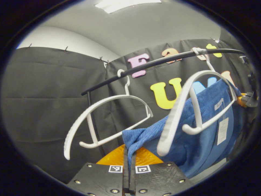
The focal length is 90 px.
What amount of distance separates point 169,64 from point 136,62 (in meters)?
0.38

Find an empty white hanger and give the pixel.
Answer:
(107, 119)

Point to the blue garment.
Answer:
(205, 143)

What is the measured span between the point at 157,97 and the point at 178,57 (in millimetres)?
594

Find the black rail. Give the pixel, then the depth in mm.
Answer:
[162,60], 199 mm

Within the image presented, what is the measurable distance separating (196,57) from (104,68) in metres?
1.22

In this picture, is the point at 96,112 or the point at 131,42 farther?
the point at 131,42

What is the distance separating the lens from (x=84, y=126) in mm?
638

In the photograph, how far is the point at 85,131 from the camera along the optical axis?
624 millimetres

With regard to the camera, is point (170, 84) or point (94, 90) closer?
point (170, 84)

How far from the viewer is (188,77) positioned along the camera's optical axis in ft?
2.24

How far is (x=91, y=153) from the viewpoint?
0.56 meters

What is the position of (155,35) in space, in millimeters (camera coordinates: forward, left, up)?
(1712, -704, 1957)

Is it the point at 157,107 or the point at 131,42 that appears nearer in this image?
the point at 157,107

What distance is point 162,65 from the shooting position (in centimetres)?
82.5

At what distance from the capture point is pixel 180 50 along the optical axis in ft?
2.53

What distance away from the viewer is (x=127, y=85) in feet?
0.88

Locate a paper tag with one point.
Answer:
[222, 130]

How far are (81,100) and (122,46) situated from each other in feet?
7.59

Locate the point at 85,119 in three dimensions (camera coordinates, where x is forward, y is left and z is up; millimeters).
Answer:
(670, 396, -218)

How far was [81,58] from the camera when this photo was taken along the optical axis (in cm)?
87.3
